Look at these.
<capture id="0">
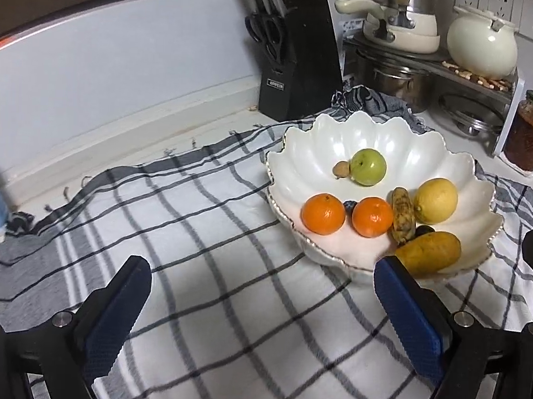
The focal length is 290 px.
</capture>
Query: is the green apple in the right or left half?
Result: Right.
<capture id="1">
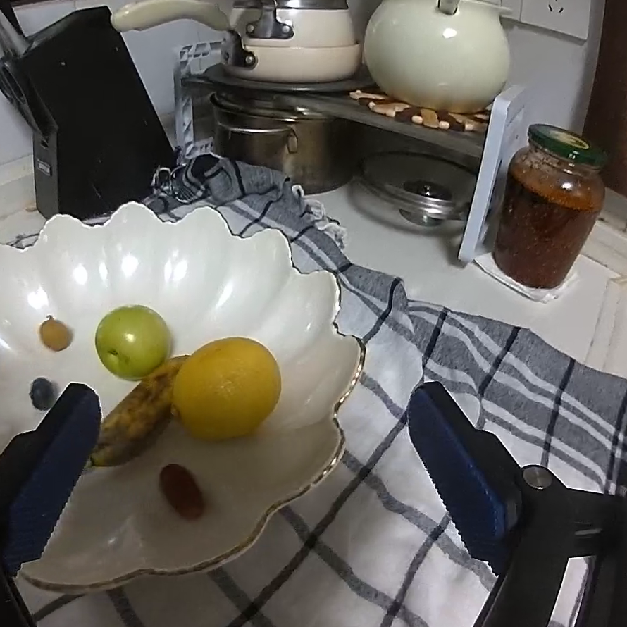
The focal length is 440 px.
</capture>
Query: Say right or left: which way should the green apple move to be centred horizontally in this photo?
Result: Right.
